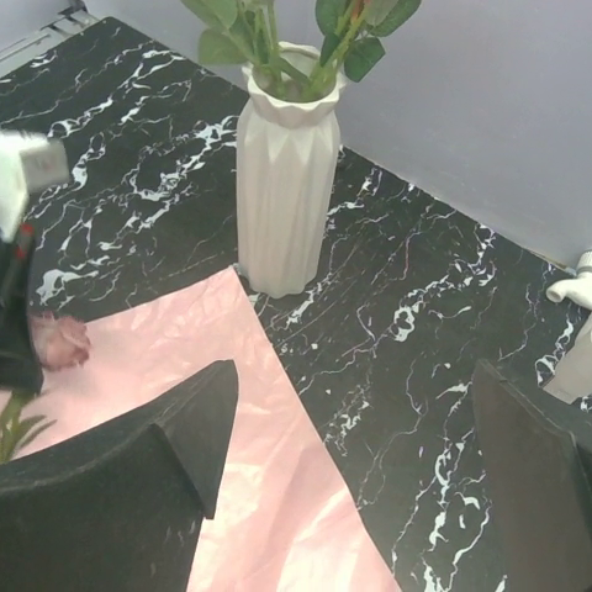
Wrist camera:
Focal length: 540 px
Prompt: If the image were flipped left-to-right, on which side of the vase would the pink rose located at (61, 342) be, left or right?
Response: Right

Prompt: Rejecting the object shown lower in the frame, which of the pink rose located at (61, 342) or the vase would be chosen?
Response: The vase

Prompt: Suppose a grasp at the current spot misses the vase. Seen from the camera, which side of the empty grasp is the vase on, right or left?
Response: Left

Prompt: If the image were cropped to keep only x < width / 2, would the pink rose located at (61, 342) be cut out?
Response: No

